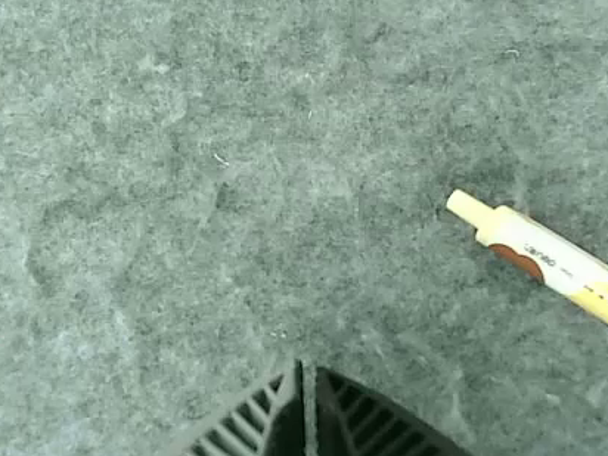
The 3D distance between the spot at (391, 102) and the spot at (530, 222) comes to 5.1 cm.
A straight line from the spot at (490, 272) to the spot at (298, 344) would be 5.0 cm long.
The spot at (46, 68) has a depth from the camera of 19.8 cm.
